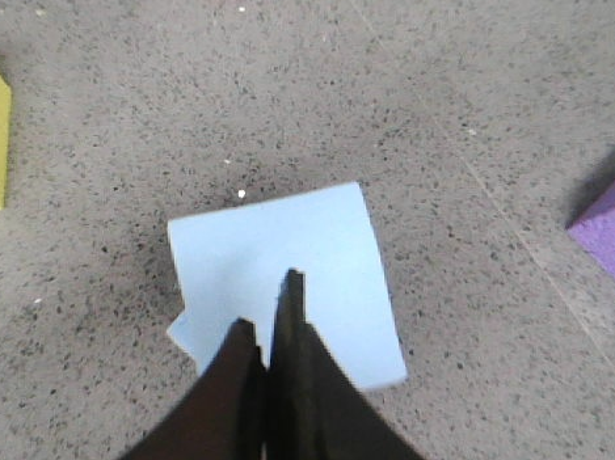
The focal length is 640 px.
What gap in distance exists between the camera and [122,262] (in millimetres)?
294

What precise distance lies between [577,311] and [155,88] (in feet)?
0.76

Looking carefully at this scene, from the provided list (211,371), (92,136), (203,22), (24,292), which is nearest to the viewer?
(211,371)

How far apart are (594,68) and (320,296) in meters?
0.25

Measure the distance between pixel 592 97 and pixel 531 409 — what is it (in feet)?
0.54

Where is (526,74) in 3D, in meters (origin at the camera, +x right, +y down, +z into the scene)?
(0.115, -0.082, 0.344)

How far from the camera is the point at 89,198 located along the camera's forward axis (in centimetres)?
29.9

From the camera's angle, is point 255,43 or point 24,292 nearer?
point 24,292

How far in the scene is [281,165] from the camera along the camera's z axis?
0.32m

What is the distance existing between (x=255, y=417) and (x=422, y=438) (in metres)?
0.21

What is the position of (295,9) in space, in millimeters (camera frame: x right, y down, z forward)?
(-6, -115, 336)

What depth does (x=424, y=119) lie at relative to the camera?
0.33 meters

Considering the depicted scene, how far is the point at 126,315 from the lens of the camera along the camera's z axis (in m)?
0.29

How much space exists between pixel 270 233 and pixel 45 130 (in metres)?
0.17

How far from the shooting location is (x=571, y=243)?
0.33m

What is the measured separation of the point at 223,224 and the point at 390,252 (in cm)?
14.6

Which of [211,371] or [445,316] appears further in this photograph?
[445,316]

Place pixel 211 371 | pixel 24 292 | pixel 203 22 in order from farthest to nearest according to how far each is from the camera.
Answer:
pixel 203 22 → pixel 24 292 → pixel 211 371

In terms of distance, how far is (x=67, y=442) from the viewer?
10.80 inches

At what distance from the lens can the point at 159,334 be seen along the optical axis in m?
0.29

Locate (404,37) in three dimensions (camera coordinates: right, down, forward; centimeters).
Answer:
(5.1, -10.1, 34.0)

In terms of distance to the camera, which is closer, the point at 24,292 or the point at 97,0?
the point at 24,292

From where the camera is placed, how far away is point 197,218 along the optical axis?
18.1 centimetres
